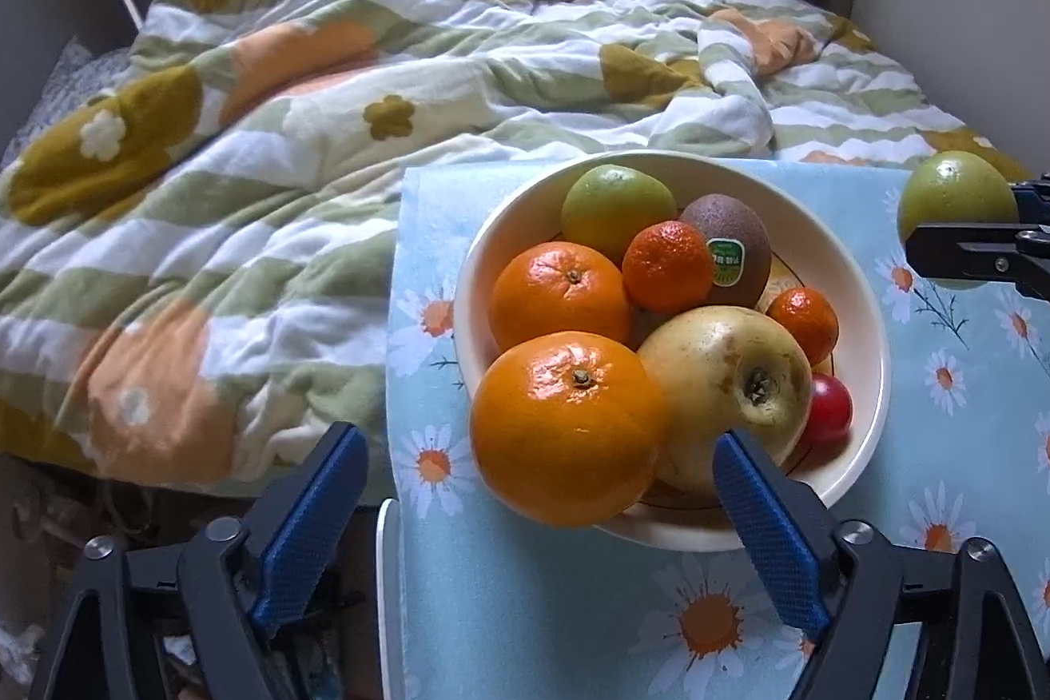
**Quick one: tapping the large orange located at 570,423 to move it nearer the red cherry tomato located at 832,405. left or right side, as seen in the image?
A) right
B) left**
B) left

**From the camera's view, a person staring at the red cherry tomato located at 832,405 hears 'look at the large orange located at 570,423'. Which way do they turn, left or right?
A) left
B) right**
A) left

